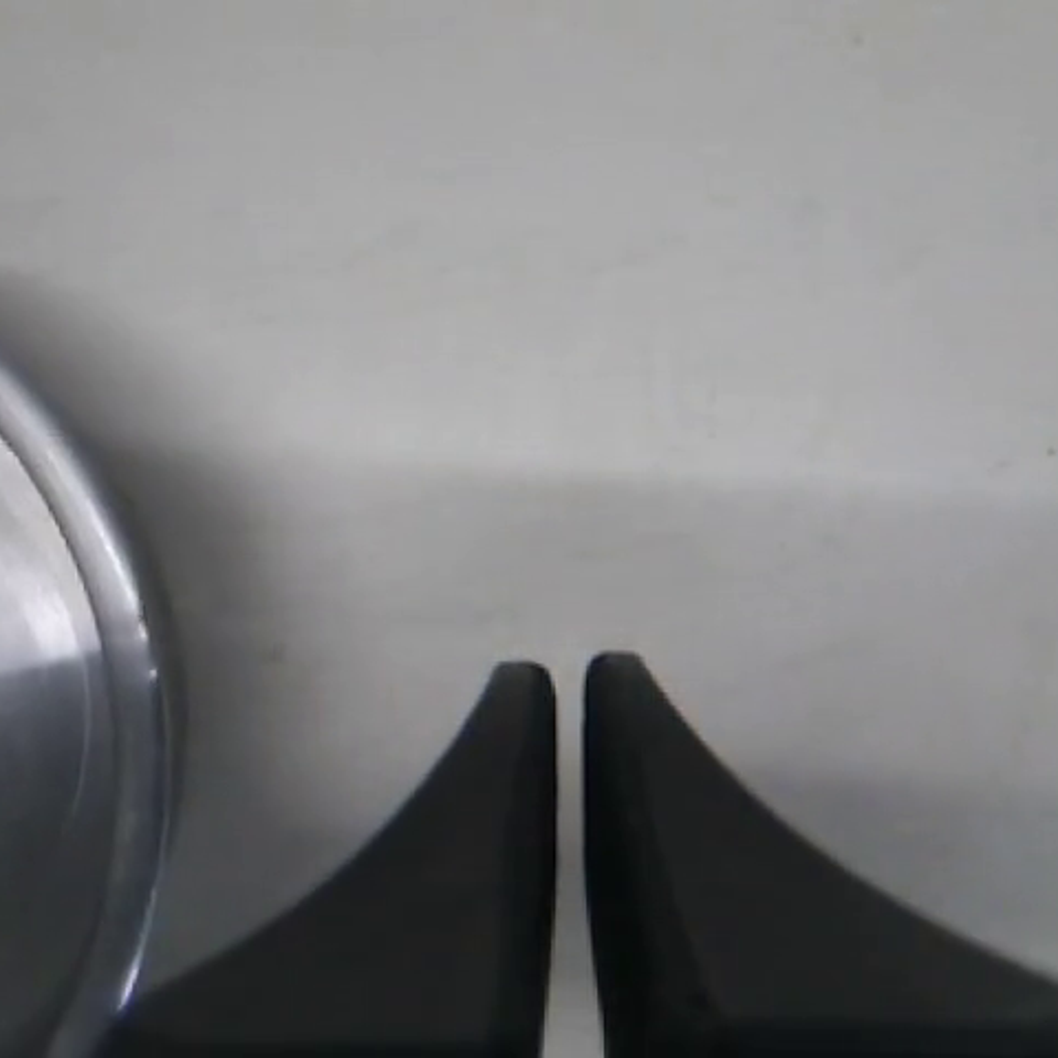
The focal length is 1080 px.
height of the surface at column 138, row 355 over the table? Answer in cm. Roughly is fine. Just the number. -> 0
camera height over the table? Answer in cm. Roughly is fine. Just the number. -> 20
